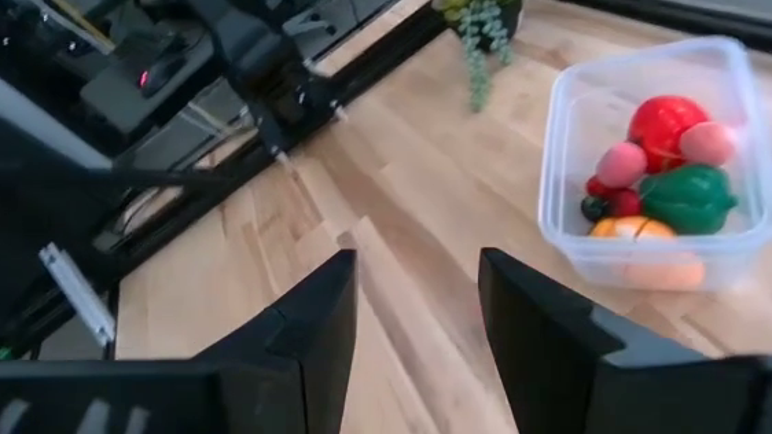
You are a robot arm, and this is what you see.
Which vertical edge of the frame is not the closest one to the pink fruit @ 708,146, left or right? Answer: Left.
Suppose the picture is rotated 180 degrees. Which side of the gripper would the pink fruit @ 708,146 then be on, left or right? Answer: Left.
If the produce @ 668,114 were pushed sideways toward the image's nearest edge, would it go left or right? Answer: Right.
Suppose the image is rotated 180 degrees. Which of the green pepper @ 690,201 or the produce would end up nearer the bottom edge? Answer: The produce.
